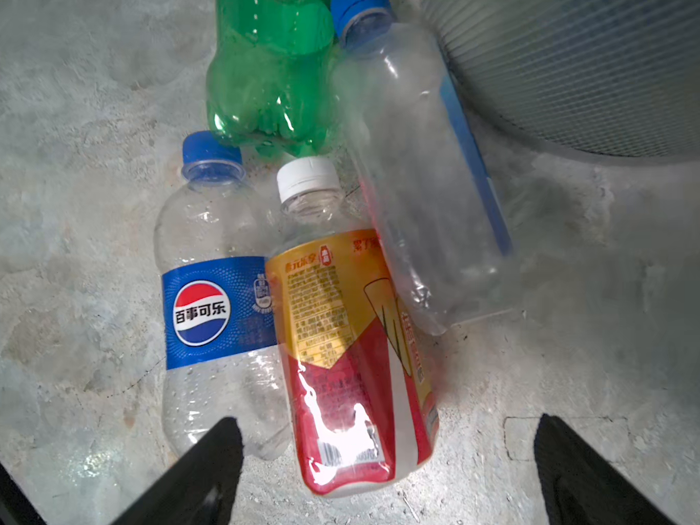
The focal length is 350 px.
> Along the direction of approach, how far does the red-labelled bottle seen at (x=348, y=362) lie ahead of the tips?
Approx. 3.6 cm.
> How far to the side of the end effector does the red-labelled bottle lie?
Left: 1.3 cm.
